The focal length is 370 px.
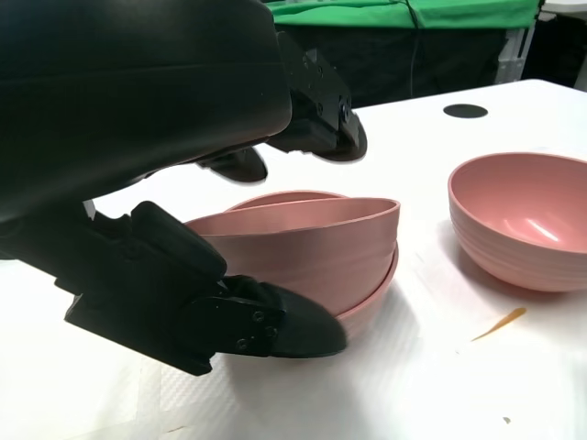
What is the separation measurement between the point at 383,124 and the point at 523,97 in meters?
0.236

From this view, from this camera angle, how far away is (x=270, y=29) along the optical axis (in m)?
0.084

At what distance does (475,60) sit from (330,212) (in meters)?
0.888

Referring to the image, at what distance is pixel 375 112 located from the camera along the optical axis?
1.806 feet

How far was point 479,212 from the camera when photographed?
28.9 centimetres

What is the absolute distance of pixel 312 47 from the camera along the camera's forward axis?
794 mm

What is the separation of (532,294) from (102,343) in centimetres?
28.5

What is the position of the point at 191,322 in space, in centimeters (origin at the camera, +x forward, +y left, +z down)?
(9.6, 2.8, 2.7)

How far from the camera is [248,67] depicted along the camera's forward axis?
0.078 metres

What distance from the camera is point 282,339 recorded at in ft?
0.358

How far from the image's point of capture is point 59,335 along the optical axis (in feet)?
0.797

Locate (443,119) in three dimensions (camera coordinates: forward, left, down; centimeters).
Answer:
(50.3, -20.1, -14.0)

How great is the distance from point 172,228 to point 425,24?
0.923 metres

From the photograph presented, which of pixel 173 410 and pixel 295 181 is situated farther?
pixel 295 181

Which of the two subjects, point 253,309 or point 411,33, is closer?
point 253,309

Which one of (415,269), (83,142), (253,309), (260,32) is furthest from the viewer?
(415,269)

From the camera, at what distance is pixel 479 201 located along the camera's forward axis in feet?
0.943

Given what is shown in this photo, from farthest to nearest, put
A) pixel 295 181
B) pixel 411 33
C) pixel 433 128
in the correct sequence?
pixel 411 33 → pixel 433 128 → pixel 295 181

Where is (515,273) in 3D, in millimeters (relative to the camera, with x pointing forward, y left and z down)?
(220, -132, 33)

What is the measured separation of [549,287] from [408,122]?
341 mm

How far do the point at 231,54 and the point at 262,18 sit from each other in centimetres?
1.5

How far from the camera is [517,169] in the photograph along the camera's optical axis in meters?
0.285

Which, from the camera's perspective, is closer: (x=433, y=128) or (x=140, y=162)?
(x=140, y=162)
